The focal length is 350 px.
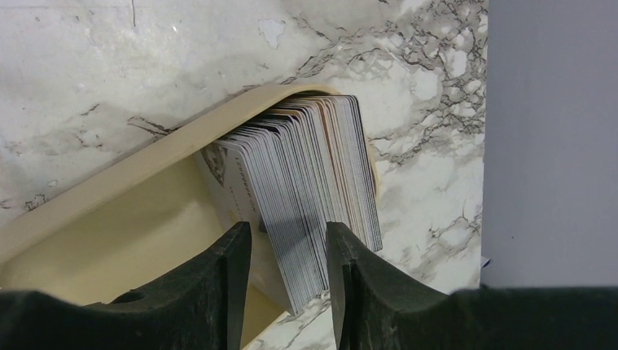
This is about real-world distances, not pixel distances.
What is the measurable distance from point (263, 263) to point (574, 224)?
34.1 centimetres

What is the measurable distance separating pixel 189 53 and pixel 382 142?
0.483ft

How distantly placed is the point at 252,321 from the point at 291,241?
57 millimetres

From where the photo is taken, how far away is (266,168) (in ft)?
0.457

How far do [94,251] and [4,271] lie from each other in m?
0.032

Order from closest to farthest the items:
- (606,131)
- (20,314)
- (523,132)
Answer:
(20,314), (606,131), (523,132)

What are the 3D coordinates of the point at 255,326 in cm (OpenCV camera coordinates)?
(-2.7, 7.7, 17.6)

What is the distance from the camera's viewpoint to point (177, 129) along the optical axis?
16.5 cm

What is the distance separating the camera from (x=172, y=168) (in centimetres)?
17.1

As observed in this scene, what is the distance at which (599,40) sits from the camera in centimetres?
27.9

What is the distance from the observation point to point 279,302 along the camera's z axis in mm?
172

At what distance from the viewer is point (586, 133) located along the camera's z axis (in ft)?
1.019

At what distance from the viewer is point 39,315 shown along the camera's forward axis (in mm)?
34

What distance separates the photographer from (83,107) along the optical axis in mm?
147

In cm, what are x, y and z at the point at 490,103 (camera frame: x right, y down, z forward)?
(18.7, -7.3, 36.6)

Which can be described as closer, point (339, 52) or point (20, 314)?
point (20, 314)

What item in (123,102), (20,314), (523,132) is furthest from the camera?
(523,132)

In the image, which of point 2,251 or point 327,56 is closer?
point 2,251

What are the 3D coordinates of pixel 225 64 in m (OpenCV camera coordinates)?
(-0.042, -0.056, 0.180)

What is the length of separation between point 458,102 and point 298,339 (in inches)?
9.18

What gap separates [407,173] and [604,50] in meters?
0.181

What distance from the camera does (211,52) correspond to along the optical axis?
174mm

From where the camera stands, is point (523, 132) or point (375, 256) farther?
point (523, 132)
